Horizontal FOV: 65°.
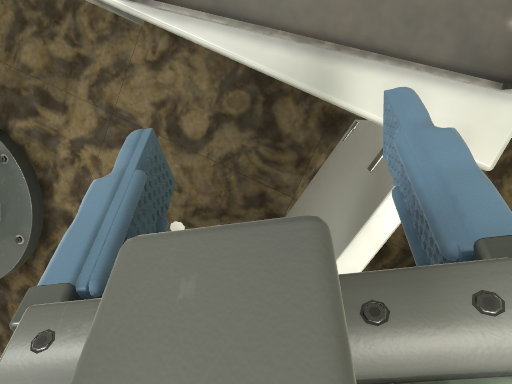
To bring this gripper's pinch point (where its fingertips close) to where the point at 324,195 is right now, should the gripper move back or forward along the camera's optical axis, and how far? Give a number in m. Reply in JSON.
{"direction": "forward", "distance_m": 0.363}

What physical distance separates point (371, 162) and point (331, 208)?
2.62 inches

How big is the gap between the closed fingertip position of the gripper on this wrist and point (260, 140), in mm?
813

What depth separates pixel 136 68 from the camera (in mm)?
980

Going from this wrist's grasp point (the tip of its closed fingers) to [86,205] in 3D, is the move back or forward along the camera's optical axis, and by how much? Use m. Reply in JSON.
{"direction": "back", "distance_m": 0.035}

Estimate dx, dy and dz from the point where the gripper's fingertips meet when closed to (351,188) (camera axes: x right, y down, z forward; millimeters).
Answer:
(84, 17, 216)

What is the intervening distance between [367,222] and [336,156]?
0.468m

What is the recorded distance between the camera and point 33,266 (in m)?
1.132

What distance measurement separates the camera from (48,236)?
3.630 ft

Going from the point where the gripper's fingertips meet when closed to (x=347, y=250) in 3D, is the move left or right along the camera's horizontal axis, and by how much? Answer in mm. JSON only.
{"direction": "right", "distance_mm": 53}

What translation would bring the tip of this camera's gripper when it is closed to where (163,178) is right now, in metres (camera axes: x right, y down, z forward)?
(-0.042, 0.015, 0.000)

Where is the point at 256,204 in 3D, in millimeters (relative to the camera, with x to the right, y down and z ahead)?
(1, 31, 993)

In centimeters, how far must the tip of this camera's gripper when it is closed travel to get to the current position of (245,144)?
82.0

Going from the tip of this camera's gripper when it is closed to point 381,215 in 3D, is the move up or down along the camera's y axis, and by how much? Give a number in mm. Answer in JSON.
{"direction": "down", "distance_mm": 35}

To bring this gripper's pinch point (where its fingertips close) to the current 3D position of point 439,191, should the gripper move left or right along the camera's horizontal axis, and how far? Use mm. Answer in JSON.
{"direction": "right", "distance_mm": 40}

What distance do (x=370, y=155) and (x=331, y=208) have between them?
0.065m

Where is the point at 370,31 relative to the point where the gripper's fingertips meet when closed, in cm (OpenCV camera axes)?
(5.4, -6.2, 4.9)

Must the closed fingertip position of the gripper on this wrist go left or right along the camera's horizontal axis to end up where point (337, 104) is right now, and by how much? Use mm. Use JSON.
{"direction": "right", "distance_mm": 40}

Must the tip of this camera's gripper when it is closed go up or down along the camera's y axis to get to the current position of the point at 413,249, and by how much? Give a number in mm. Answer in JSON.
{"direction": "down", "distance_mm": 37}

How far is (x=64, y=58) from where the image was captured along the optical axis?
100.5 centimetres
